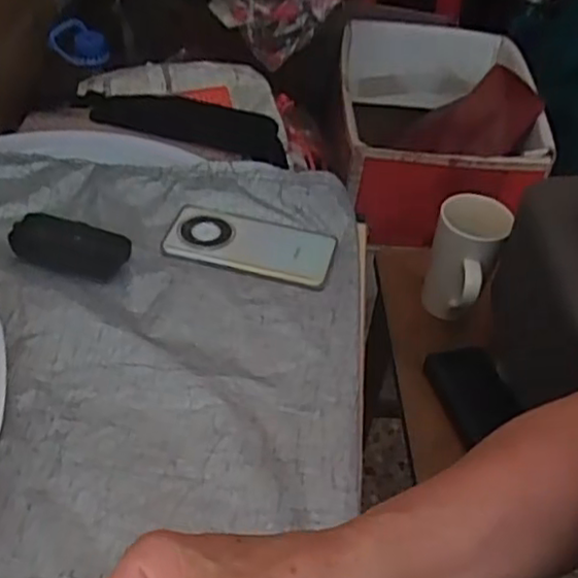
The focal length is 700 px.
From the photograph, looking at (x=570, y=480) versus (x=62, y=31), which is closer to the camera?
(x=570, y=480)

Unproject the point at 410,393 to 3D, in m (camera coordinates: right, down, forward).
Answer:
(0.145, 0.125, 0.834)

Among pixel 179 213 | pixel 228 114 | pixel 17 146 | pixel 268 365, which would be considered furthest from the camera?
pixel 228 114

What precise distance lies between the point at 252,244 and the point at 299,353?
14.0 centimetres

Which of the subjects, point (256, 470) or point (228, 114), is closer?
point (256, 470)

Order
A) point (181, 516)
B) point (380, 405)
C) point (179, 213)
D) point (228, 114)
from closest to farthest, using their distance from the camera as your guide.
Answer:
1. point (181, 516)
2. point (179, 213)
3. point (228, 114)
4. point (380, 405)

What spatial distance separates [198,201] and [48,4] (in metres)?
0.91

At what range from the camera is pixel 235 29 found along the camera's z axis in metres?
1.26

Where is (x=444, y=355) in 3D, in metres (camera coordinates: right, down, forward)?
(0.182, 0.079, 0.822)

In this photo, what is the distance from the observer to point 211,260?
0.67 m

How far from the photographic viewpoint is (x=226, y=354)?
22.78 inches

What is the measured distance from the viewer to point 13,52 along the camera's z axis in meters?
1.18

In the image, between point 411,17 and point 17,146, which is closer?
point 17,146

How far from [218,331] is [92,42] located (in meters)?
0.91

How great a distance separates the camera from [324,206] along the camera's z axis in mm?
731

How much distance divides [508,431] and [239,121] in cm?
80.1

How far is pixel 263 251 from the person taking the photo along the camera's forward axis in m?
0.67

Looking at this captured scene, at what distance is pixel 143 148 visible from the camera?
0.81 m

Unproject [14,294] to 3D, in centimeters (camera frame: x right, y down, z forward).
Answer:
(-23.9, 0.4, 60.0)

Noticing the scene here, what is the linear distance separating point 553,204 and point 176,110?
583mm

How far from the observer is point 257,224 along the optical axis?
0.70 metres

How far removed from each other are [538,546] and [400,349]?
53.1 cm

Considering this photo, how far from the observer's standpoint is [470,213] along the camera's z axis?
2.713 ft
